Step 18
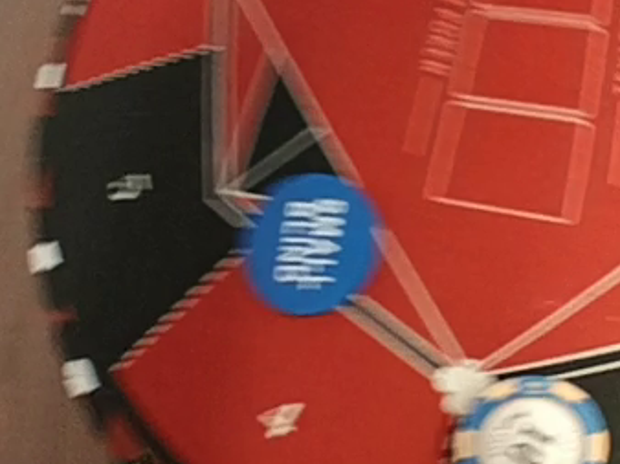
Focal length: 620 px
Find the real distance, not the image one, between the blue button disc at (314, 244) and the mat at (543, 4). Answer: The direct distance between the blue button disc at (314, 244) and the mat at (543, 4) works out to 117mm.
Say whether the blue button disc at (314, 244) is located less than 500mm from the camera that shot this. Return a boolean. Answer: true
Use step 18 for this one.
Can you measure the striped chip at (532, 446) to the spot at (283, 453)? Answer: Going straight from the striped chip at (532, 446) to the spot at (283, 453) covers 82mm.
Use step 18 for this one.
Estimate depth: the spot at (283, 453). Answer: Looking through the camera, the spot at (283, 453) is about 197mm away.
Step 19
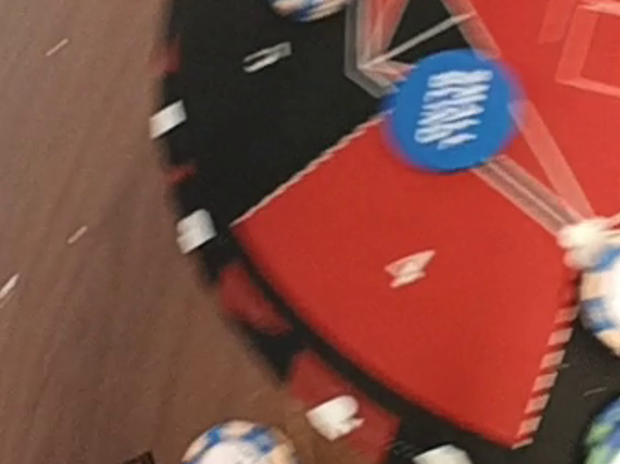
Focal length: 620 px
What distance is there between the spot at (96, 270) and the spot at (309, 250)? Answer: The spot at (96, 270) and the spot at (309, 250) sit about 109mm from each other.
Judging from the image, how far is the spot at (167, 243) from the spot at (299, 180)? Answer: Going straight from the spot at (167, 243) to the spot at (299, 180) covers 66mm.
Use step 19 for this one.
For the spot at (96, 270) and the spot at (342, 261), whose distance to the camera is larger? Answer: Looking at the spot at (96, 270) and the spot at (342, 261), the one further back is the spot at (96, 270).
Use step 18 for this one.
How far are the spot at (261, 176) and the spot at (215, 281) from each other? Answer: A straight line from the spot at (261, 176) to the spot at (215, 281) would be 41mm long.
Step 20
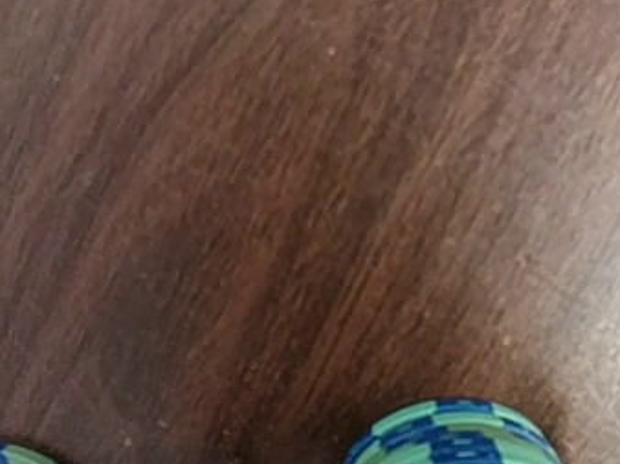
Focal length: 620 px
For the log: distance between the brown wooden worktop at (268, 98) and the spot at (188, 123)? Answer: In the real scene, the brown wooden worktop at (268, 98) and the spot at (188, 123) are separated by 13mm, point to point.
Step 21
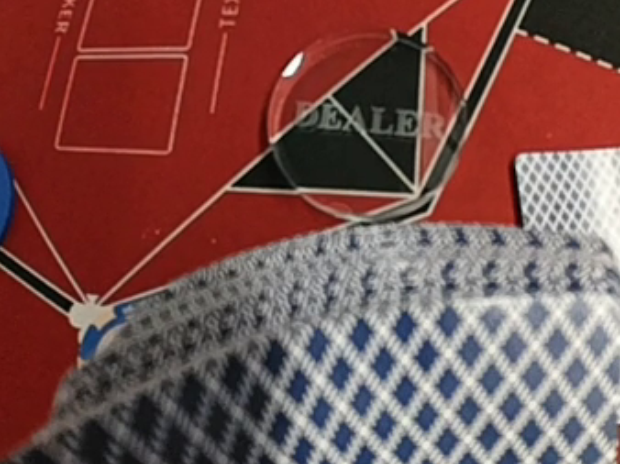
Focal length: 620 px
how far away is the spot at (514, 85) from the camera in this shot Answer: The distance from the camera to the spot at (514, 85) is 183mm.
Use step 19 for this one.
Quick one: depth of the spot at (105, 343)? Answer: Looking through the camera, the spot at (105, 343) is about 262mm away.
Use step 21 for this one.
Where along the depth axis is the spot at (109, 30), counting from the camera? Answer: The range from the camera to the spot at (109, 30) is 211mm.
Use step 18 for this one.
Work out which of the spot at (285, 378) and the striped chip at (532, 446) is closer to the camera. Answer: Checking the spot at (285, 378) against the striped chip at (532, 446), the one with less depth is the striped chip at (532, 446).
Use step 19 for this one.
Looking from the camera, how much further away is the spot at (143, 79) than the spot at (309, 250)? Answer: The extra depth of the spot at (143, 79) over the spot at (309, 250) is 64mm.
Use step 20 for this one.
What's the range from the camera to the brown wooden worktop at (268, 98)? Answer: Relative to the camera, the brown wooden worktop at (268, 98) sits at a depth of 90mm.
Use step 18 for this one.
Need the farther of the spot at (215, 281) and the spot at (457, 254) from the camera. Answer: As for the spot at (215, 281) and the spot at (457, 254), the farther away is the spot at (215, 281).
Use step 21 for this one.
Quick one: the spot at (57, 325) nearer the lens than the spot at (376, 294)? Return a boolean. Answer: false
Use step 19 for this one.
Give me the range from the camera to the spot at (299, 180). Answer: As far as I can tell, the spot at (299, 180) is 239mm from the camera.
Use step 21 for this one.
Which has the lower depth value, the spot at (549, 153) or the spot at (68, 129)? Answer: When the spot at (549, 153) and the spot at (68, 129) are compared by distance to the camera, the closer is the spot at (549, 153).
